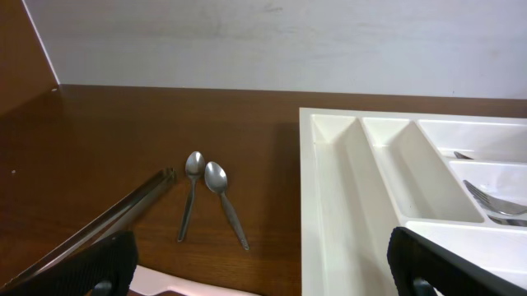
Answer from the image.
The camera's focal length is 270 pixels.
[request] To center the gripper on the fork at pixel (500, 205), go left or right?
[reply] The fork at pixel (500, 205) is positioned to the gripper's right.
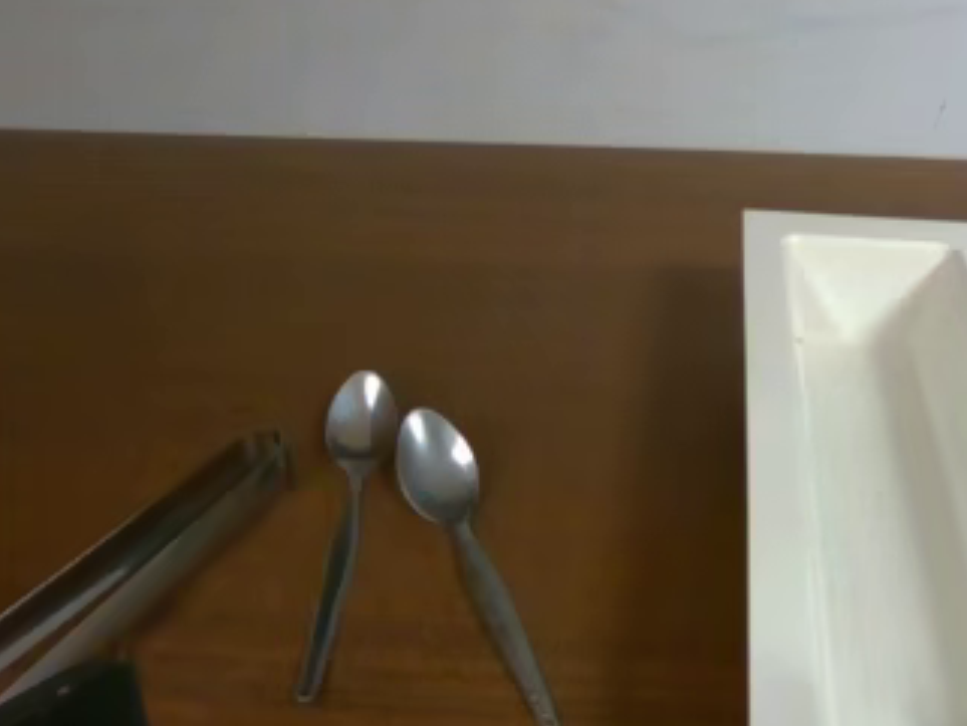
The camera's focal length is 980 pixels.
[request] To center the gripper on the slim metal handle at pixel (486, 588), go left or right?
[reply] The slim metal handle at pixel (486, 588) is positioned to the gripper's left.
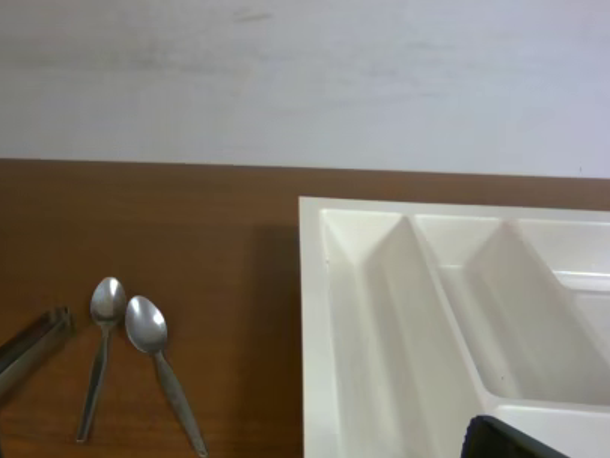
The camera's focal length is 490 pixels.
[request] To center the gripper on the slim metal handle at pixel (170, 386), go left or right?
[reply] The slim metal handle at pixel (170, 386) is positioned to the gripper's left.
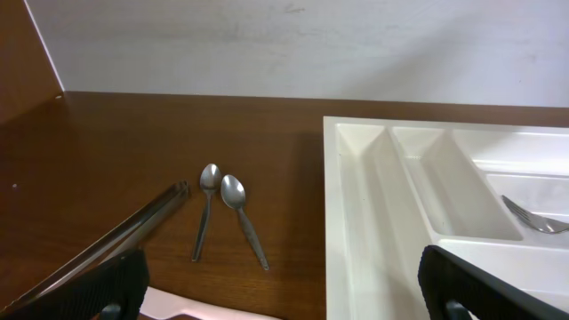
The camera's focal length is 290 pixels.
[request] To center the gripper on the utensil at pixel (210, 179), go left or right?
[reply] The utensil at pixel (210, 179) is positioned to the gripper's left.
